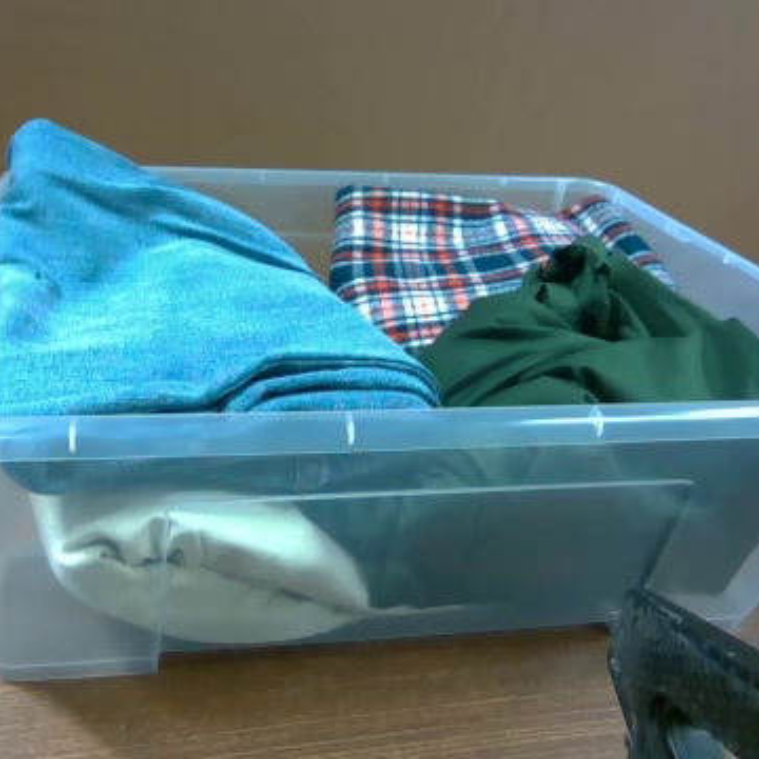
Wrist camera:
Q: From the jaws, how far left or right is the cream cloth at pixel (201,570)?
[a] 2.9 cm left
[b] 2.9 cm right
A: a
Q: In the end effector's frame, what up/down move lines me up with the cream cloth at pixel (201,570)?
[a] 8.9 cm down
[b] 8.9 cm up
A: a
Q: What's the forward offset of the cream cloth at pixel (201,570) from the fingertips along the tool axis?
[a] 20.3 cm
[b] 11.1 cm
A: b
